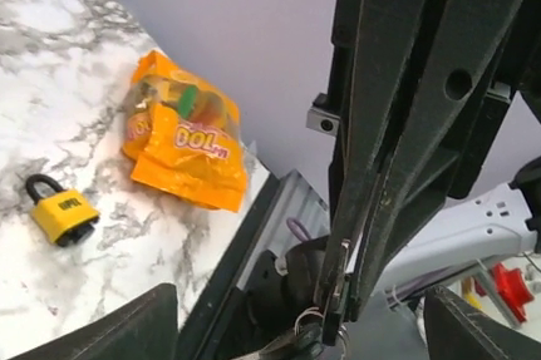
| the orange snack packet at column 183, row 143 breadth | 14.2 cm |
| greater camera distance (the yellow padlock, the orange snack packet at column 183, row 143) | the orange snack packet |
